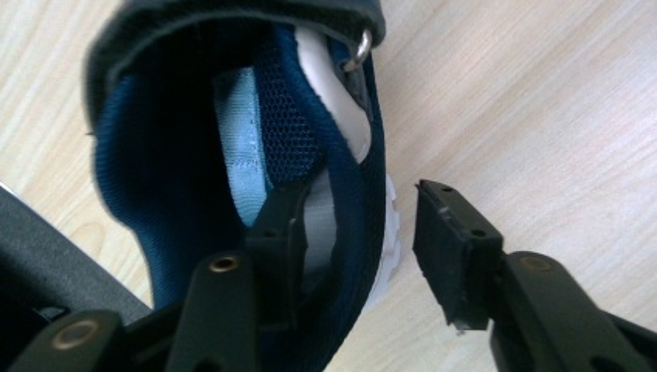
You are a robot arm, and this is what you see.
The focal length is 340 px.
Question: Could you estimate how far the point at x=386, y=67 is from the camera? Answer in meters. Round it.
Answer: Roughly 0.15 meters

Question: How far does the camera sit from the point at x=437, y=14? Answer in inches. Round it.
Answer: Roughly 5 inches

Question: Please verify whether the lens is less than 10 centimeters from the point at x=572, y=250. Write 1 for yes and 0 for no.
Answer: 0

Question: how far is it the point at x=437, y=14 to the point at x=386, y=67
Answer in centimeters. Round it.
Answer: Roughly 3 centimeters

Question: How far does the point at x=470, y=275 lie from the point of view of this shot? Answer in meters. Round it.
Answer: Roughly 0.07 meters

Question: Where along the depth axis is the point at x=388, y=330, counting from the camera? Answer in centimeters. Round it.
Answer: Roughly 18 centimeters

